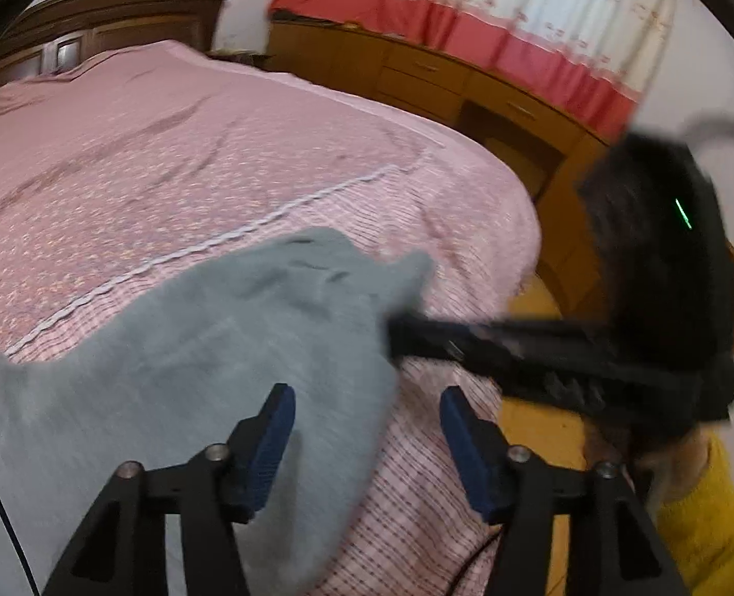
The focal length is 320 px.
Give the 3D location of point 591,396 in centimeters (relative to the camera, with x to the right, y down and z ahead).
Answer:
(9.8, 4.2, 10.7)

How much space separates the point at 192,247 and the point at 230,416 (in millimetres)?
141

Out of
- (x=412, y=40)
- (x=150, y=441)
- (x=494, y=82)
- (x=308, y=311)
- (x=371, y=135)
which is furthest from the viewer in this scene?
(x=412, y=40)

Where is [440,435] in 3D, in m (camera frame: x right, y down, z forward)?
(0.045, 0.083, 0.176)

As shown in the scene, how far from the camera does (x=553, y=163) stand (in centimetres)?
129.6

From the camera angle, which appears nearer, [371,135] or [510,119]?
[371,135]

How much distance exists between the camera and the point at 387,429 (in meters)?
0.17

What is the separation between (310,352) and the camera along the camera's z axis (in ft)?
0.57

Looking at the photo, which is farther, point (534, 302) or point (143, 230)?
point (534, 302)

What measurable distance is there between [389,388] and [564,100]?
1.87 meters

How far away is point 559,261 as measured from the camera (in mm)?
1321

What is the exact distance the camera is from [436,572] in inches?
4.67

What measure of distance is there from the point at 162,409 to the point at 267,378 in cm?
6.0

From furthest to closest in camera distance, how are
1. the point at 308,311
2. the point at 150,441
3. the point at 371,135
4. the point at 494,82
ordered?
the point at 494,82
the point at 371,135
the point at 308,311
the point at 150,441

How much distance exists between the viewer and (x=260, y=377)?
0.16m

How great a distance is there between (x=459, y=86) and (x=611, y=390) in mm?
1774

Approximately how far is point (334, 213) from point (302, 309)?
13.5 cm

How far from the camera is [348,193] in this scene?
330 millimetres

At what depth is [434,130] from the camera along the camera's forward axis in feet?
2.16

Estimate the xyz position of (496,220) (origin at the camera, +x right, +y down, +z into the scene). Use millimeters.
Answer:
(188, -113, 423)

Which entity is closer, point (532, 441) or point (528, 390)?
point (528, 390)

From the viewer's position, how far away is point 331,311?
0.626 feet

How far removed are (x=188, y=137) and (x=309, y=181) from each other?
195 mm
